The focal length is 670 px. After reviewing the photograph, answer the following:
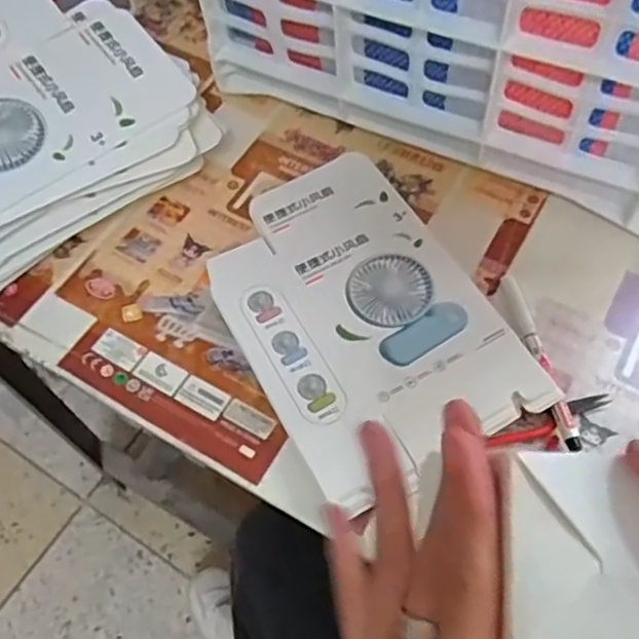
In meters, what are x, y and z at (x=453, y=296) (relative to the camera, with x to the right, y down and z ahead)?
(0.097, -0.017, 0.483)

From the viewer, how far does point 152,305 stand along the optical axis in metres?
0.51

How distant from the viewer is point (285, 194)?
556mm

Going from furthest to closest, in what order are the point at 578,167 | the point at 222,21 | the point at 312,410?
the point at 222,21 > the point at 578,167 > the point at 312,410

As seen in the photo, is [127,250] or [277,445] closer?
[277,445]

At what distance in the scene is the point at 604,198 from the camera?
0.51 metres

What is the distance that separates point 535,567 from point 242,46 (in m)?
0.50

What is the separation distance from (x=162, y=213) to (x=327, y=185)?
0.456 ft

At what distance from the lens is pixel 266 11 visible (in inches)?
20.87

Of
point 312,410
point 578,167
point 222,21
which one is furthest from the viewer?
point 222,21

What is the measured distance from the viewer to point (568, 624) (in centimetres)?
18.9

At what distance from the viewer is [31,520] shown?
113.8 cm

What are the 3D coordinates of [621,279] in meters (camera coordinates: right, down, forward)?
(0.228, -0.030, 0.507)

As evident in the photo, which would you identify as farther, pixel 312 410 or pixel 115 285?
pixel 115 285

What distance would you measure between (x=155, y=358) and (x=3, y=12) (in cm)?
29.6

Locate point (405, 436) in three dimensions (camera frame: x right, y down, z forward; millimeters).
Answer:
(56, 76, 438)

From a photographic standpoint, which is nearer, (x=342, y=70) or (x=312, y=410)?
(x=312, y=410)

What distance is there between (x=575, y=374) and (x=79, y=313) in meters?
0.37

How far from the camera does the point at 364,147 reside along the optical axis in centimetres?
58.7

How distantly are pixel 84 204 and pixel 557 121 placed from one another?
13.93 inches

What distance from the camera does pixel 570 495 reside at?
0.19 metres

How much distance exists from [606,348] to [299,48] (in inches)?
13.16

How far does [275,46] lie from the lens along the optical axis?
55.5 cm
